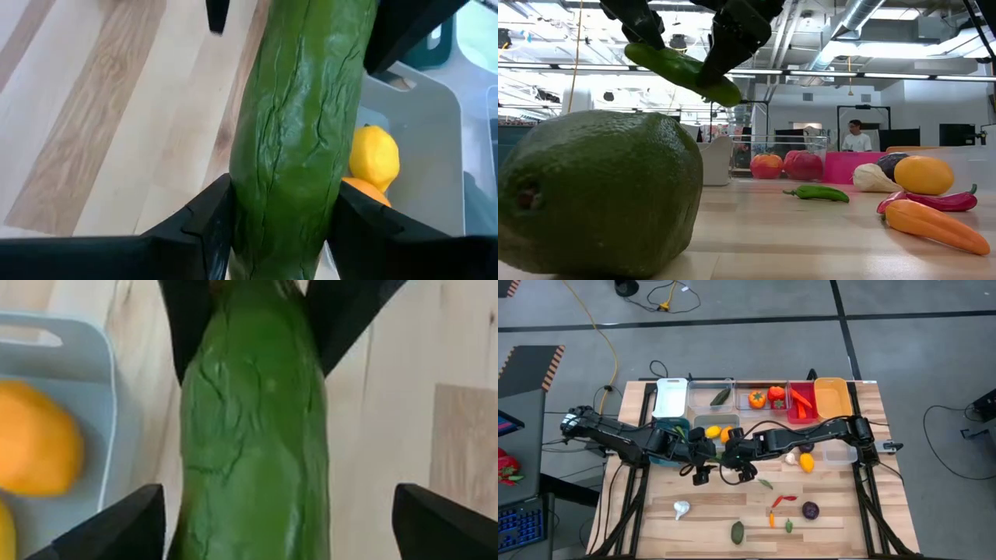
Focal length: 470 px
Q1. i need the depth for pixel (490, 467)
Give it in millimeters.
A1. approx. 282 millimeters

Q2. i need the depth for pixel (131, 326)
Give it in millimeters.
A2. approx. 315 millimeters

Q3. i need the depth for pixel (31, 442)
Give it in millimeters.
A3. approx. 241 millimeters

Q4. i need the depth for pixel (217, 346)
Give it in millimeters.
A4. approx. 118 millimeters

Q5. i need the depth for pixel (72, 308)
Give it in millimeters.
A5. approx. 320 millimeters

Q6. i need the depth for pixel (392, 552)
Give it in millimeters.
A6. approx. 271 millimeters

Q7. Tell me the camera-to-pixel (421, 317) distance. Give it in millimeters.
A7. approx. 309 millimeters

